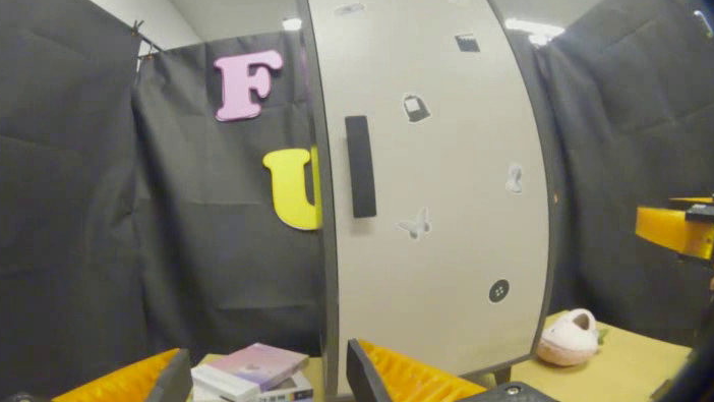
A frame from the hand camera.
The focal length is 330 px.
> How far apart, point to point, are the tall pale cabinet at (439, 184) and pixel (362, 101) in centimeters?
About 17.6 cm
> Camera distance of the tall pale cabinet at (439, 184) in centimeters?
About 46.6 cm
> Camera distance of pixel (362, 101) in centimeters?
About 45.6 cm
